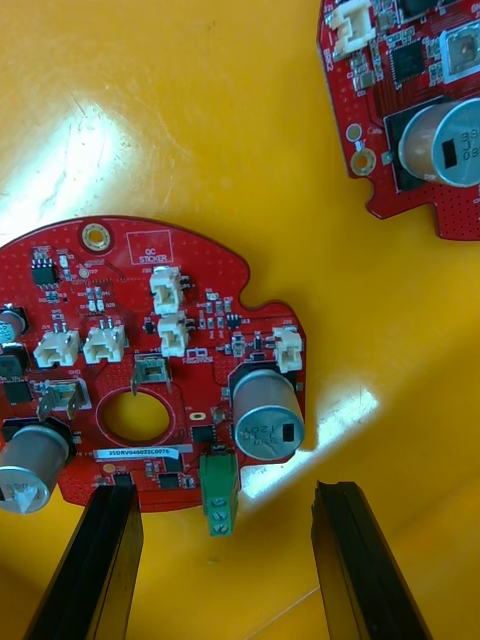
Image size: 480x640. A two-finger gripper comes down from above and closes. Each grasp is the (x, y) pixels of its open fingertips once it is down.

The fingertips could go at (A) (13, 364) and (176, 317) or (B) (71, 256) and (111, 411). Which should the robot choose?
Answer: B

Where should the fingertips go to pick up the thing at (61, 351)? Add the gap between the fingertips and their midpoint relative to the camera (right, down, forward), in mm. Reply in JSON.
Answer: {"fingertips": [[73, 285], [97, 390]], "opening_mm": 28, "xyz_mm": [-34, 7, 93]}

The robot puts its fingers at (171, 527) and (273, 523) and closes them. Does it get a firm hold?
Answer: No

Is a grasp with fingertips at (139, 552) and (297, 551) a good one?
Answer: No

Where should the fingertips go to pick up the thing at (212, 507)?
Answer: [[164, 485], [274, 479]]

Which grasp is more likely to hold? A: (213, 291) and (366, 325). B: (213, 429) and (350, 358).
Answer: B

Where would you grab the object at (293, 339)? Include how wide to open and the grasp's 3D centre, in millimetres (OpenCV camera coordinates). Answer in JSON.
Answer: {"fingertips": [[187, 380], [341, 380]], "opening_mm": 38, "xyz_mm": [9, 17, 97]}

